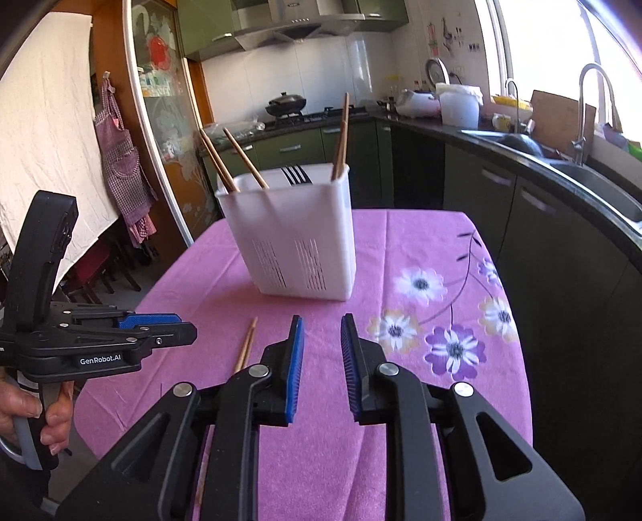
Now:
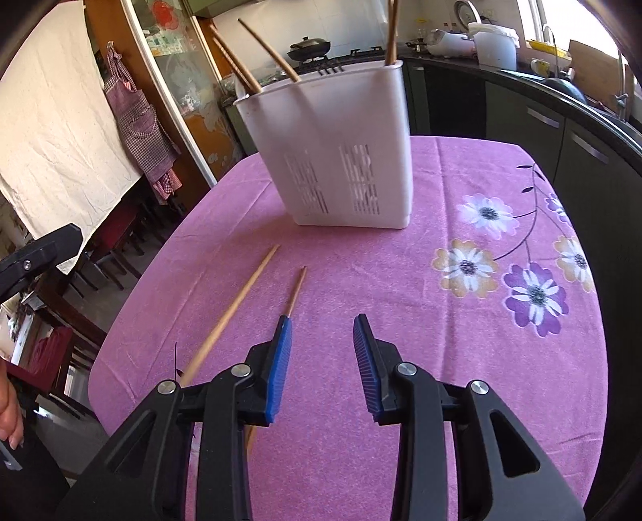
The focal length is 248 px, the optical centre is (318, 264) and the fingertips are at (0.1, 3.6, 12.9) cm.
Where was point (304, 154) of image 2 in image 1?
[267, 242]
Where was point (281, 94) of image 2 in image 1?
[252, 197]
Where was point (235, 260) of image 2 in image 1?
[211, 320]
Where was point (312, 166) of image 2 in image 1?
[273, 251]
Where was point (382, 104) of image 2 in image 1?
[327, 212]
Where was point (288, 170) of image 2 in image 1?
[255, 252]
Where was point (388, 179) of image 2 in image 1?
[332, 265]
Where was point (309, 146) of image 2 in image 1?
[272, 236]
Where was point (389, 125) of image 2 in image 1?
[332, 227]
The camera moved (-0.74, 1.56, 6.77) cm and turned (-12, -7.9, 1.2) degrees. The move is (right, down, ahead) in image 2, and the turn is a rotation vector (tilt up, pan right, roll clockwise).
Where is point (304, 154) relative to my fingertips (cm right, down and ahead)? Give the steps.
In image 1: (267, 242)
Lens distortion: too large to triangulate
Depth ≈ 20.0 cm
Right of the camera ≈ -1.2 cm
Down from the camera ≈ -9.6 cm
Offset = (right, down, depth) − fingertips = (-1.2, -9.6, 20.0) − (0.1, 3.6, 12.9) = (-1.3, -13.2, 7.1) cm
If I closed now, would that point be between the fingertips? no
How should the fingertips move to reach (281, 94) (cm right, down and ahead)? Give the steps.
In image 1: (252, 197)
Lens distortion: too large to triangulate
Depth ≈ 15.6 cm
Right of the camera ≈ -2.8 cm
Down from the camera ≈ -13.0 cm
Offset = (right, down, depth) − fingertips = (-2.8, -13.0, 15.6) − (0.1, 3.6, 12.9) = (-2.9, -16.6, 2.7) cm
If I closed now, would that point be between the fingertips? no
